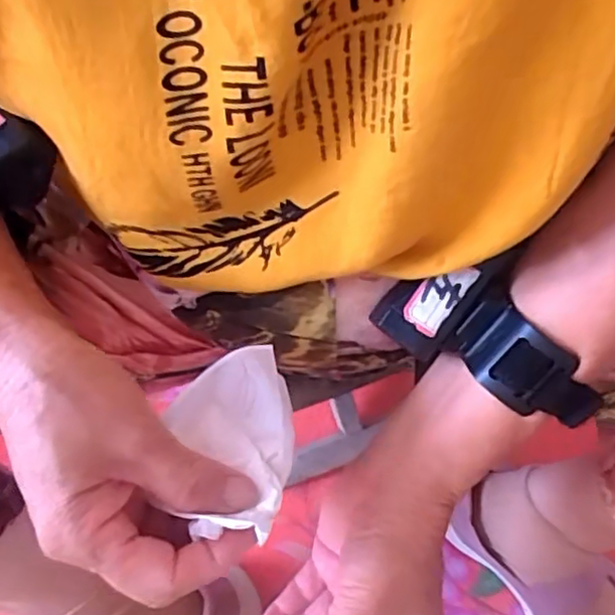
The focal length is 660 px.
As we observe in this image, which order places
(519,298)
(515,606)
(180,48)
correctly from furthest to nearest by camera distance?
(515,606) > (519,298) > (180,48)

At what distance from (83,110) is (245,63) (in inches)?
2.75

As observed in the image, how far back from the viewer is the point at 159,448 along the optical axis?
0.838ft

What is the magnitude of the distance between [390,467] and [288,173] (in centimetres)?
15.5

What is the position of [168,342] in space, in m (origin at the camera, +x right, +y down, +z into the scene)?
(-0.087, 0.022, 0.406)

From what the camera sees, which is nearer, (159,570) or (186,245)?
(159,570)

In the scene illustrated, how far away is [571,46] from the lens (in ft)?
0.66

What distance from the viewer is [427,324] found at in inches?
12.23

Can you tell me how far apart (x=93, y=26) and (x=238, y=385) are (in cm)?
16.3

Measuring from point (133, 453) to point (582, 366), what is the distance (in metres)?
0.20

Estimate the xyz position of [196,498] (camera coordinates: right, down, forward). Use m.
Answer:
(-0.045, 0.078, 0.259)

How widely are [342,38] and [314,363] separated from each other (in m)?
0.18

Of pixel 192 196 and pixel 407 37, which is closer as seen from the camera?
pixel 407 37

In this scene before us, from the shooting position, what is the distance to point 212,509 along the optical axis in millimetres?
266

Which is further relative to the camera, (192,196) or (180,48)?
(192,196)

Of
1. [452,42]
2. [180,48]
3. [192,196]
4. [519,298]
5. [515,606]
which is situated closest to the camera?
[452,42]

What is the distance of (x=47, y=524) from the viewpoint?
0.787 feet

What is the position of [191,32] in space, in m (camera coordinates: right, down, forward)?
(-0.039, -0.091, 0.225)

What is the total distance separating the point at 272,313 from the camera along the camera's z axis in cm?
33.8

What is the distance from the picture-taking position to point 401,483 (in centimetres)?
32.2

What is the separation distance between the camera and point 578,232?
298mm

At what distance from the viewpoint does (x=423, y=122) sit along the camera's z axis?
22.2 centimetres

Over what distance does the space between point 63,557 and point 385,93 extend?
0.20 metres
